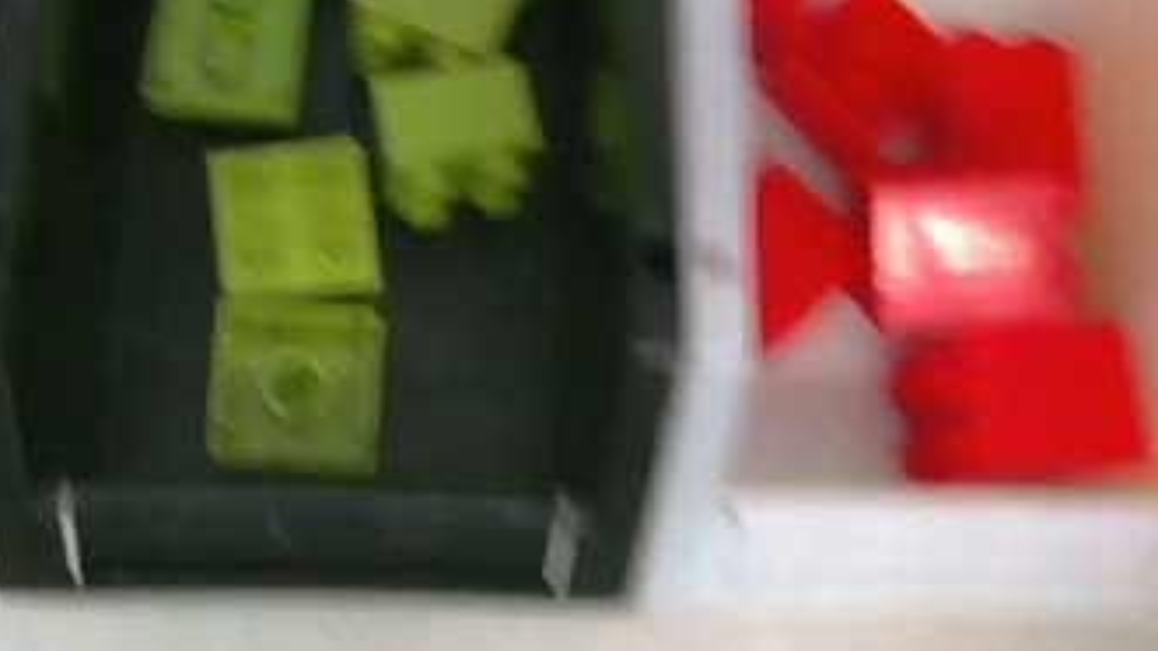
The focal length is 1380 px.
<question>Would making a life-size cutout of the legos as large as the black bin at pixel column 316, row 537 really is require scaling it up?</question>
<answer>yes</answer>
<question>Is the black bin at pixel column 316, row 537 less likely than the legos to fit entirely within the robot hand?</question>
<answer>yes</answer>
